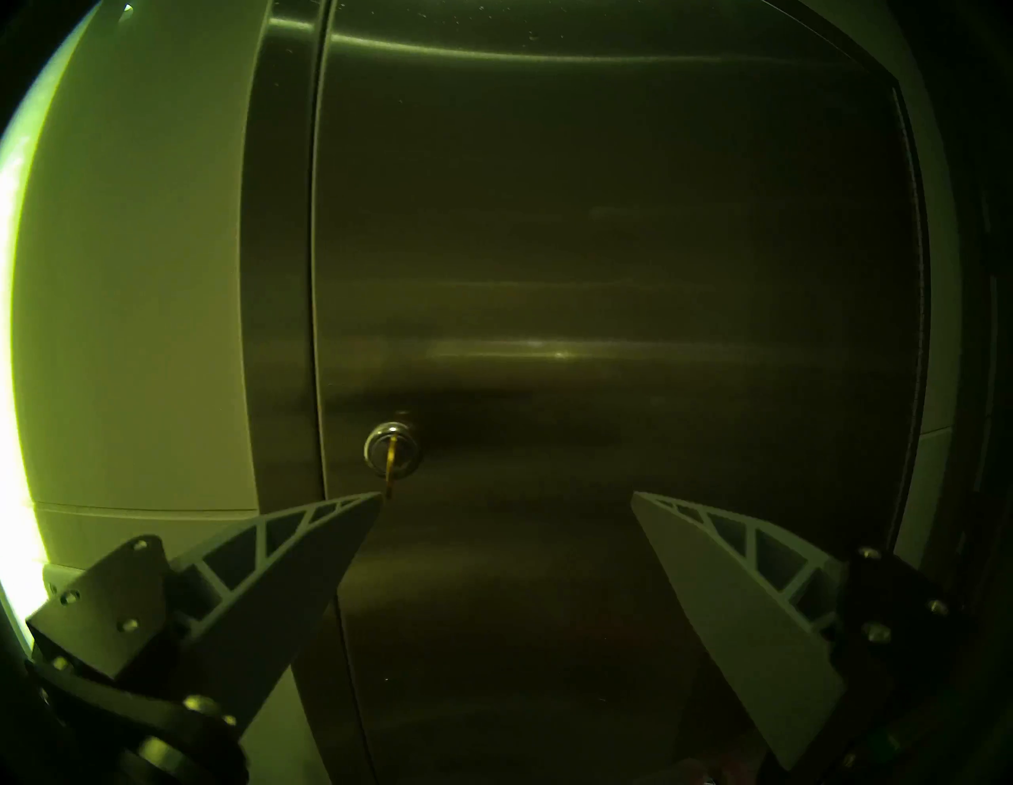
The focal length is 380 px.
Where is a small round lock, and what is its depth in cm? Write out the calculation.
Location: (378, 442)
Edge pixels: (377, 426), (405, 476)
Apparent size = sqrt((405 - 377)**2 + (476 - 426)**2) = 57 px
Physical size ~ 2.2 cm
Depth = focal length * physical size / apparent size = 380 * 2.2 / 57 = 14.7 cm
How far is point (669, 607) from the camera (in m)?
0.193
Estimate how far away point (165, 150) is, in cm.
11.3
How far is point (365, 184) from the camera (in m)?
0.128
